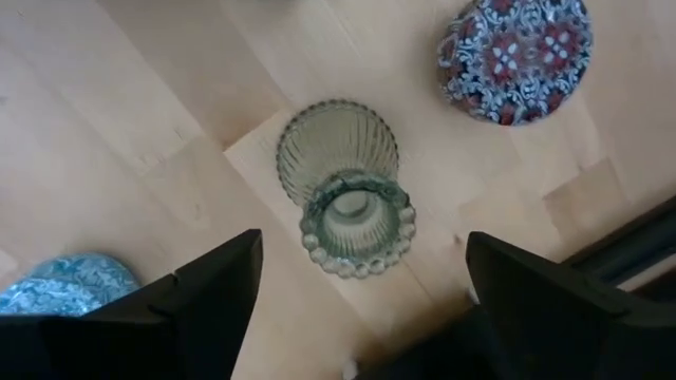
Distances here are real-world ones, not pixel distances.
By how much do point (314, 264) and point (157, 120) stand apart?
0.407ft

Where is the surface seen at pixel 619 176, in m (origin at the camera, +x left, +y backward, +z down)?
(-0.180, -0.215, -0.008)

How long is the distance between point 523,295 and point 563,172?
0.546 feet

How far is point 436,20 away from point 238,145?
4.94 inches

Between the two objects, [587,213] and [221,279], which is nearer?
[221,279]

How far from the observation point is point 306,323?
236 mm

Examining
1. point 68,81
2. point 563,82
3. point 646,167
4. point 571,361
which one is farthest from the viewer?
point 646,167

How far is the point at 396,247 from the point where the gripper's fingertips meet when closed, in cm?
1.3

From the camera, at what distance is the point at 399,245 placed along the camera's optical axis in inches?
4.60

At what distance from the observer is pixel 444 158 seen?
20.3 cm

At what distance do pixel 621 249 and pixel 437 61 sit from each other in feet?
0.570

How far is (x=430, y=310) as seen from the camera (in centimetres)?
23.9

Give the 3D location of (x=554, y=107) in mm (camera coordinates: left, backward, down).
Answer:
(-100, -156, -38)

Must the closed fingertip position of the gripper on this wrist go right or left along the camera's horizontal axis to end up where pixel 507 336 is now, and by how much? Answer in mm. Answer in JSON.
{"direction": "right", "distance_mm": 33}

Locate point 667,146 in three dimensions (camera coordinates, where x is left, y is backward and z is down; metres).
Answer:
(-0.205, -0.210, -0.027)

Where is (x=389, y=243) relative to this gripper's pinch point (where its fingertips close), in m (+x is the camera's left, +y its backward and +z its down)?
(-0.008, -0.010, 0.000)

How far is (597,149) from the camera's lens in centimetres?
20.7

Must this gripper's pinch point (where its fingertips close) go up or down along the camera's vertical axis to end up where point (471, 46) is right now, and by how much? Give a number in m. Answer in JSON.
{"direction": "up", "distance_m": 0.079}

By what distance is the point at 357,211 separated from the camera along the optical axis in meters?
0.130

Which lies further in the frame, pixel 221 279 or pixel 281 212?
pixel 281 212

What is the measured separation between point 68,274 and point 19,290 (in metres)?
0.020

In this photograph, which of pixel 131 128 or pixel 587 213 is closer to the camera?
pixel 131 128

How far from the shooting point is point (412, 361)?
0.736ft

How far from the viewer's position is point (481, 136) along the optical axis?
19.9 centimetres

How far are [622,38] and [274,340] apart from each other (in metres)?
0.281

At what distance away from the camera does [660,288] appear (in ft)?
0.778

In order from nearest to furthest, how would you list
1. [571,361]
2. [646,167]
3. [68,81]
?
[571,361], [68,81], [646,167]
